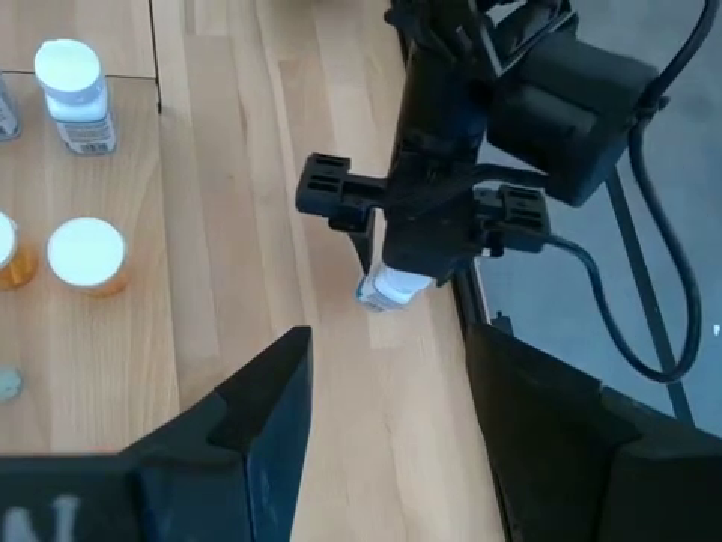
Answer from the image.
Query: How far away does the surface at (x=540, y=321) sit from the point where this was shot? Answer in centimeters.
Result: 153.1 centimeters.
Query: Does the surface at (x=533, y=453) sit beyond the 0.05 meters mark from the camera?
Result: Yes.
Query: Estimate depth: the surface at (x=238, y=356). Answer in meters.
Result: 0.427 meters.
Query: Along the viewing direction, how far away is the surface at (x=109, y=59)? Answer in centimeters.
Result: 44.5 centimeters.
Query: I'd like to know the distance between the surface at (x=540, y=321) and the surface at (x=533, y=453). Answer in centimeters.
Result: 155.1 centimeters.
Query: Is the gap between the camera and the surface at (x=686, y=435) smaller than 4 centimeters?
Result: No.
